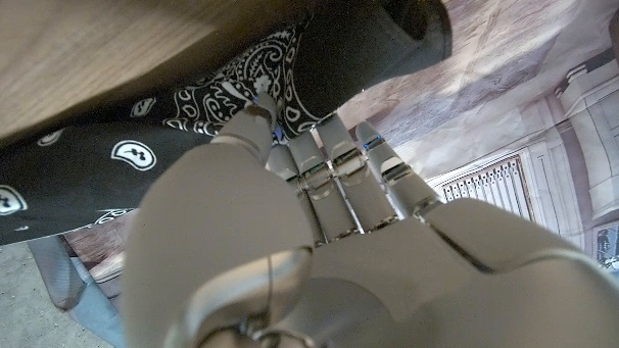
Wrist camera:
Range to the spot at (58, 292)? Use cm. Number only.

65.3

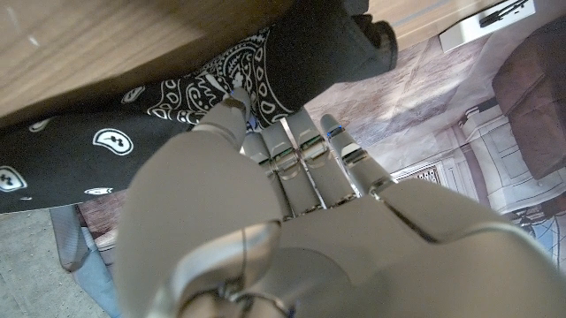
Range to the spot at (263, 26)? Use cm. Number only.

15.3

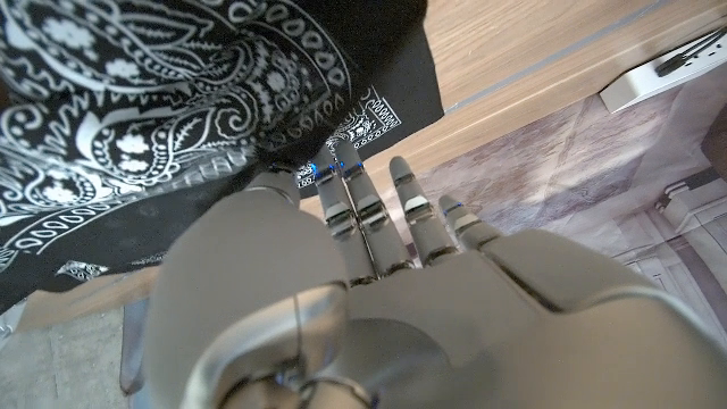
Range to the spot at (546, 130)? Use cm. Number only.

50.6

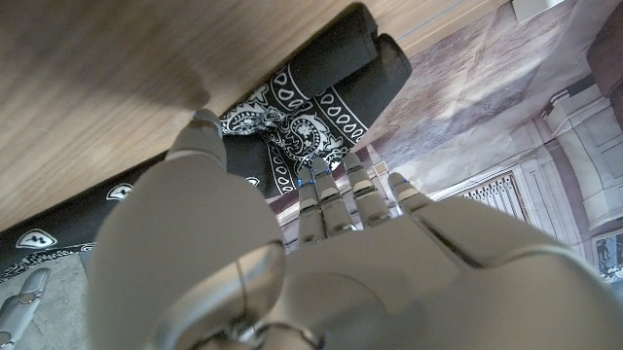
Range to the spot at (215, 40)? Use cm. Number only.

8.2

